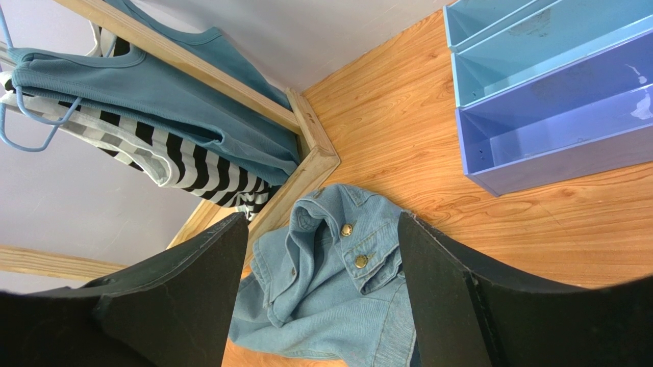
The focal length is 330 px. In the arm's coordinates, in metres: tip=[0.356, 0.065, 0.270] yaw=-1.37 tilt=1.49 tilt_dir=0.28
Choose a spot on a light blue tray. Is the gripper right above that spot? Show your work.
Light blue tray: at (577, 27)
Spot straight below the gripper: (519, 306)
Gap right in the image ≈ 0.140 m
Gap up in the image ≈ 0.233 m
Image right, in the arm's axes = (cos(yaw), sin(yaw)) = (cos(-1.37), sin(-1.37)) = (0.199, -0.980)
Image up, in the arm's axes = (-sin(yaw), cos(yaw)) = (0.980, 0.199)
Move = gap right * image right + gap up * image up = 0.140 * (0.199, -0.980) + 0.233 * (0.980, 0.199) = (0.256, -0.091) m
Goal = tip + move = (0.356, 0.065) + (0.256, -0.091) = (0.612, -0.026) m
Distance to move = sqrt(0.256^2 + (-0.091)^2) = 0.272 m
Lined up (within 0.02 m)? 0.272 >= 0.02, so no
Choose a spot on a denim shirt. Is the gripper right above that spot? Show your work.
Denim shirt: at (323, 309)
Spot straight below the gripper: (519, 306)
Gap right in the image ≈ -0.236 m
Gap up in the image ≈ 0.032 m
Image right, in the arm's axes = (cos(yaw), sin(yaw)) = (cos(-1.37), sin(-1.37)) = (0.199, -0.980)
Image up, in the arm's axes = (-sin(yaw), cos(yaw)) = (0.980, 0.199)
Move = gap right * image right + gap up * image up = -0.236 * (0.199, -0.980) + 0.032 * (0.980, 0.199) = (-0.016, 0.238) m
Goal = tip + move = (0.356, 0.065) + (-0.016, 0.238) = (0.340, 0.303) m
Distance to move = sqrt((-0.016)^2 + 0.238^2) = 0.239 m
Lined up (within 0.02 m)? 0.239 >= 0.02, so no
